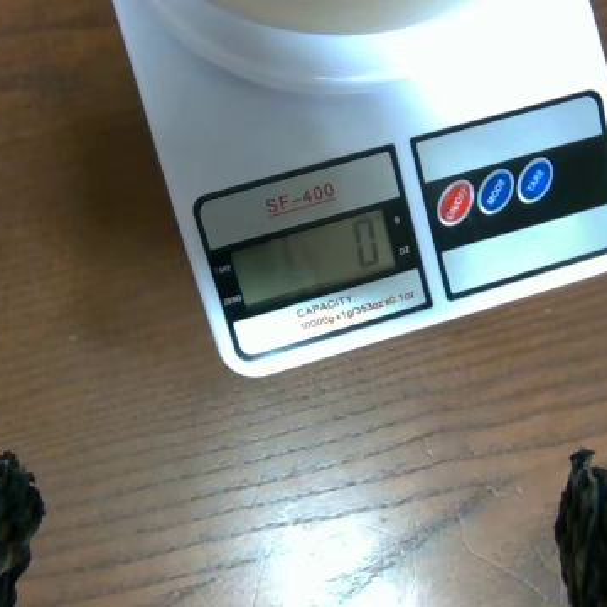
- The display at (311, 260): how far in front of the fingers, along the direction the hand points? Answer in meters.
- 0.097 meters
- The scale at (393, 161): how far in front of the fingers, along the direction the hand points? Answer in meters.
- 0.111 meters
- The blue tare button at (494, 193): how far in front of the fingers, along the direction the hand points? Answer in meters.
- 0.111 meters
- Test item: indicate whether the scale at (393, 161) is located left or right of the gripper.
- right
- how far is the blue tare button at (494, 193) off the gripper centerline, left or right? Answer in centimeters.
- 6.5 centimeters to the right
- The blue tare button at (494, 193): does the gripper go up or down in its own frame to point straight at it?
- up
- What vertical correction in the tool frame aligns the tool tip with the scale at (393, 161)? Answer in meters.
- 0.035 meters up
